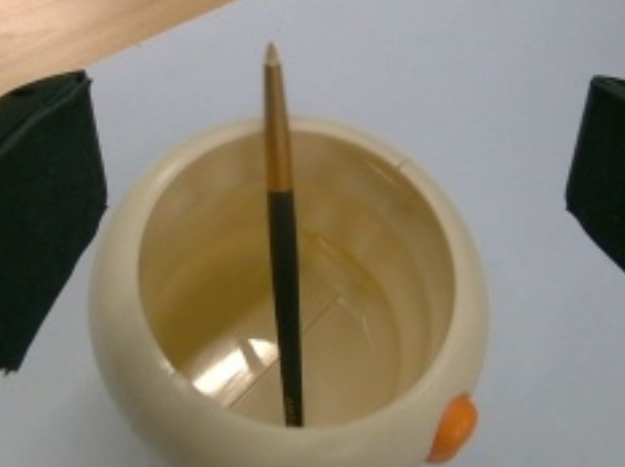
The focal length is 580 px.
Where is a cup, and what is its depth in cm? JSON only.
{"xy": [393, 281], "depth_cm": 19.7}
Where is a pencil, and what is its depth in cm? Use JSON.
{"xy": [279, 148], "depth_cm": 16.2}
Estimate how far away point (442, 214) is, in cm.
15.3
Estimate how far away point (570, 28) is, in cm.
35.9
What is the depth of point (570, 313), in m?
0.251
